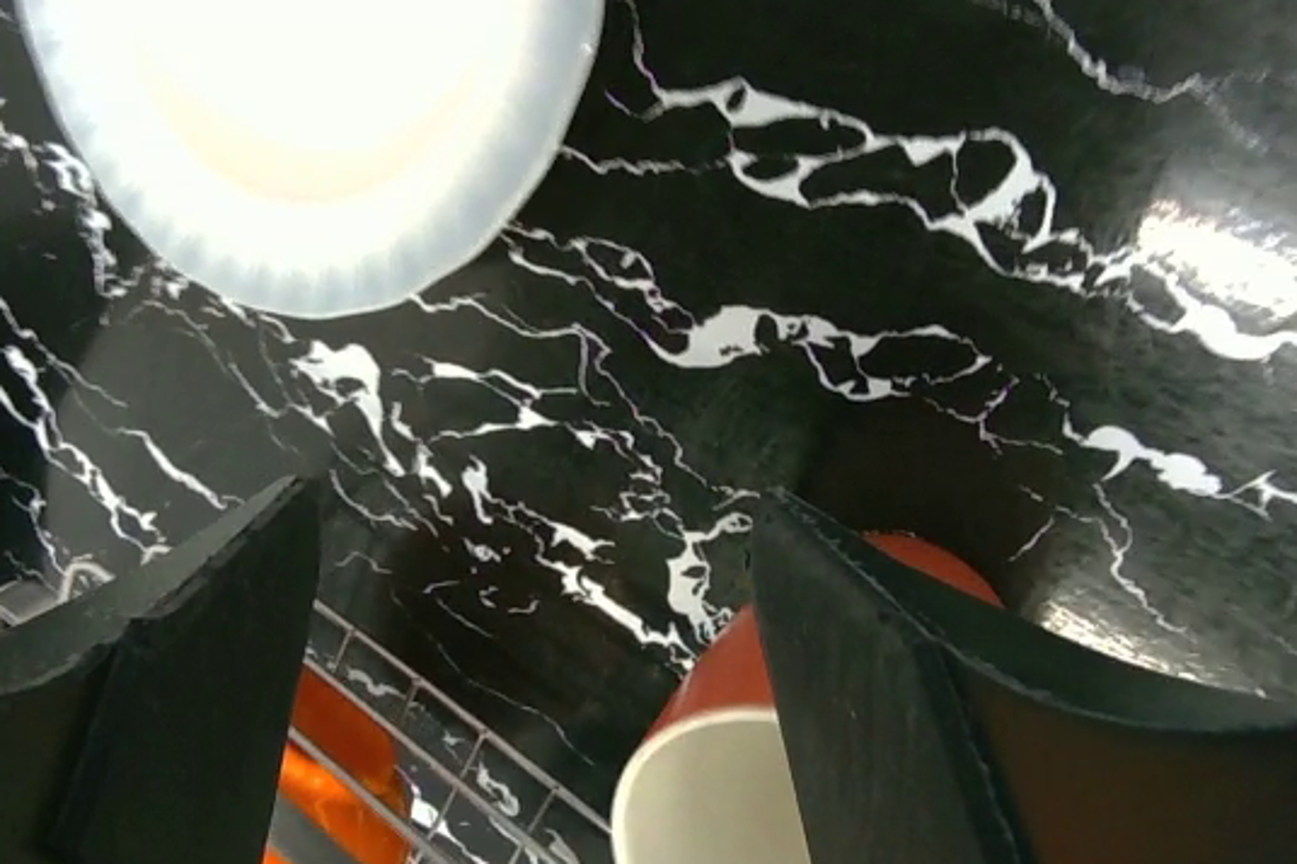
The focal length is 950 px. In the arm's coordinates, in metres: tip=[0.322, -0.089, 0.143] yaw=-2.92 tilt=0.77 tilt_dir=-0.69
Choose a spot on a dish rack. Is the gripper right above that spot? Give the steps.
Dish rack: at (514, 857)
Where the gripper would land: (775, 333)
Gap right in the picture ≈ -0.088 m
Gap up in the picture ≈ -0.217 m
Picture right, in the arm's axes = (cos(yaw), sin(yaw)) = (cos(-2.92), sin(-2.92)) = (-0.976, -0.220)
Picture up, in the arm's axes = (-sin(yaw), cos(yaw)) = (0.220, -0.976)
Move = gap right · picture right + gap up · picture up = -0.088 · (-0.976, -0.220) + (-0.217) · (0.220, -0.976) = (0.038, 0.231) m
Goal = tip + move = (0.322, -0.089) + (0.038, 0.231) = (0.360, 0.142) m
Distance to move = √(0.038² + 0.231²) = 0.234 m
Lined up (within 0.02 m)? 0.234 ≥ 0.02, so no
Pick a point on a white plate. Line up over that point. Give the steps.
White plate: at (310, 8)
Where the gripper would land: (775, 333)
Gap right in the picture ≈ -0.139 m
Gap up in the picture ≈ 0.089 m
Picture right, in the arm's axes = (cos(yaw), sin(yaw)) = (cos(-2.92), sin(-2.92)) = (-0.976, -0.220)
Picture up, in the arm's axes = (-sin(yaw), cos(yaw)) = (0.220, -0.976)
Move = gap right · picture right + gap up · picture up = -0.139 · (-0.976, -0.220) + 0.089 · (0.220, -0.976) = (0.155, -0.056) m
Goal = tip + move = (0.322, -0.089) + (0.155, -0.056) = (0.477, -0.145) m
Distance to move = √(0.155² + (-0.056)²) = 0.165 m
Lined up before the move (within 0.02 m)? 0.165 ≥ 0.02, so no
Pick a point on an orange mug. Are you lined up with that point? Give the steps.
Orange mug: at (712, 862)
Where the gripper would land: (775, 333)
Gap right in the picture ≈ 0.019 m, after correcting for the viewing angle (in raw pixels, the point is left of the landing spot)
Gap up in the picture ≈ -0.099 m
Picture right, in the arm's axes = (cos(yaw), sin(yaw)) = (cos(-2.92), sin(-2.92)) = (-0.976, -0.220)
Picture up, in the arm's axes = (-sin(yaw), cos(yaw)) = (0.220, -0.976)
Move = gap right · picture right + gap up · picture up = 0.019 · (-0.976, -0.220) + (-0.099) · (0.220, -0.976) = (-0.040, 0.092) m
Goal = tip + move = (0.322, -0.089) + (-0.040, 0.092) = (0.282, 0.003) m
Distance to move = √((-0.040)² + 0.092²) = 0.100 m
Lined up (within 0.02 m)? 0.100 ≥ 0.02, so no
